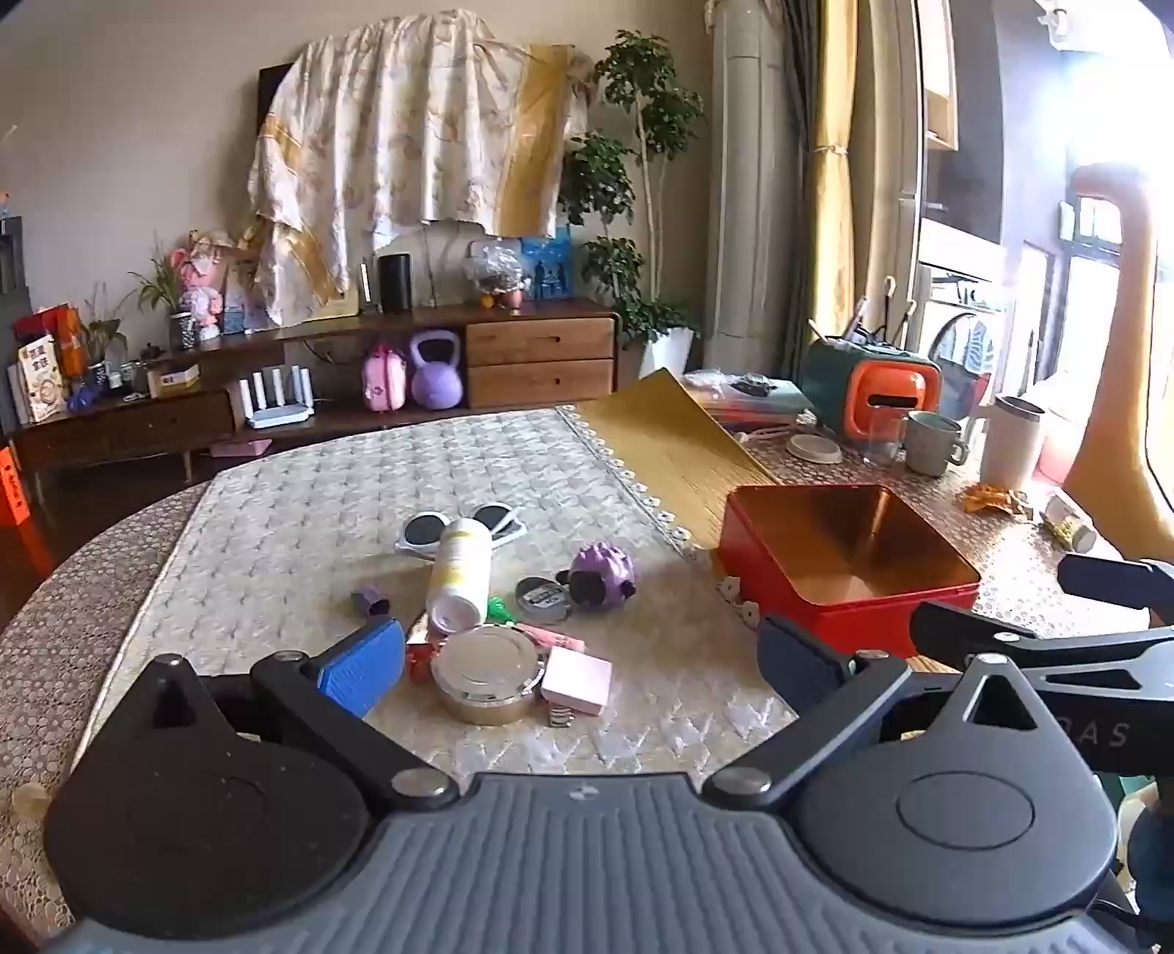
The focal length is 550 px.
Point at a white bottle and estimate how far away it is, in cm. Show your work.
Location: (458, 584)
Endpoints: (431, 572), (489, 581)
Size in pixels = sqrt((489 - 431)**2 + (581 - 572)**2) = 59 px
True size ~ 4.5 cm
Distance = focal length * true size / size in pixels = 550 * 4.5 / 59 = 41.9 cm
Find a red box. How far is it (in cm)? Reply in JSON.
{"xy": [845, 561], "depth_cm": 49.4}
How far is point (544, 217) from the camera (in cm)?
174.5
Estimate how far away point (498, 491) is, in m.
0.612
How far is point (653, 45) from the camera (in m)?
1.388
